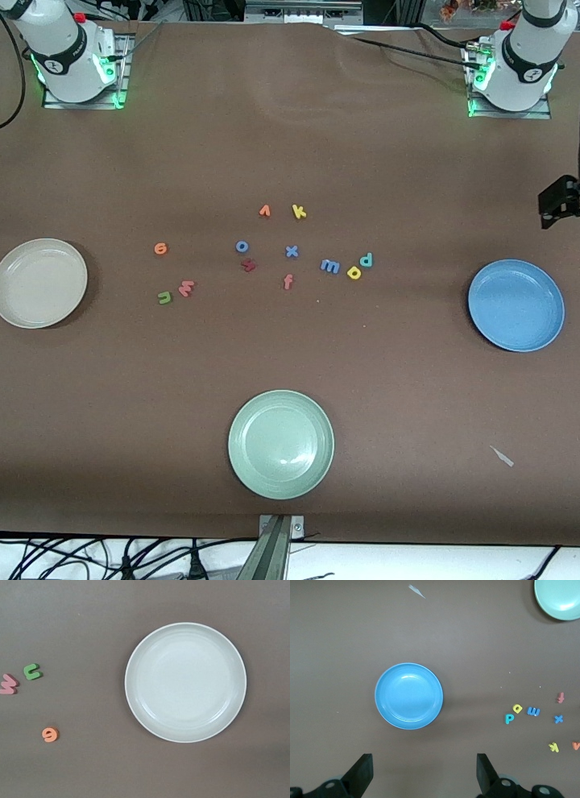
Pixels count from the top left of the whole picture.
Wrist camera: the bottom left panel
Operator: How wide is the beige plate near (185, 683), so I know how far to open the claw in centimetres?
Robot: The estimated width of the beige plate near (185, 683) is 20.0 cm.
Operator: How far away does the beige plate near (185, 683) sit from the point where this was shot in centimetres?
Robot: The depth of the beige plate near (185, 683) is 53.8 cm.
